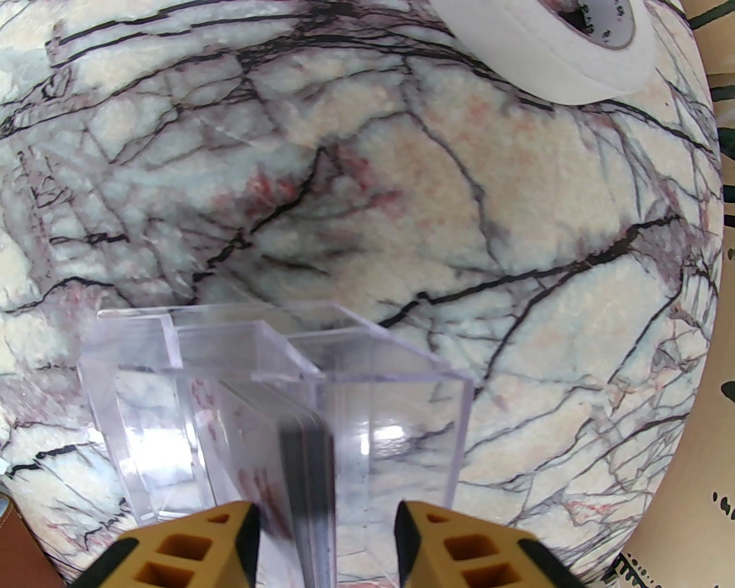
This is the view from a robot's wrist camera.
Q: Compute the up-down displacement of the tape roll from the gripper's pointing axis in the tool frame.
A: Around 11.8 cm up, I think.
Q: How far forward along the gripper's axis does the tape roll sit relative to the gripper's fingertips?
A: Around 6.2 cm forward.
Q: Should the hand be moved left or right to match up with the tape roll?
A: The answer is right.
